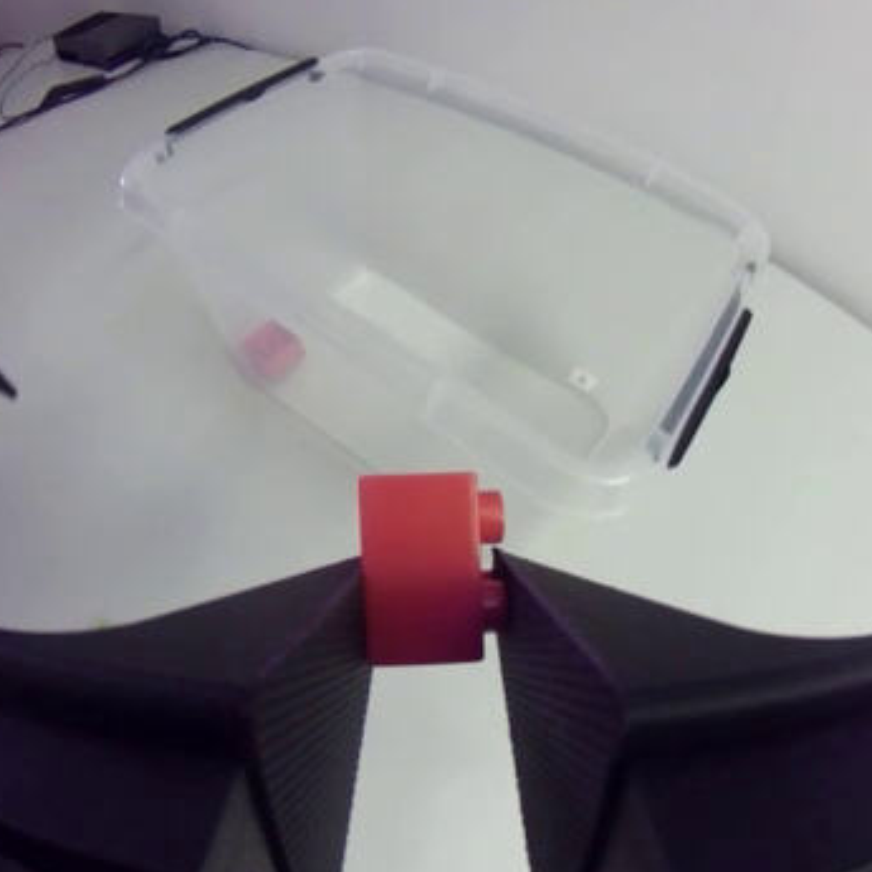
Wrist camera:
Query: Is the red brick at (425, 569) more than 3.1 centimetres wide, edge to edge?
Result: No.
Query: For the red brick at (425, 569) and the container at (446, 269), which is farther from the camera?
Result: The container.
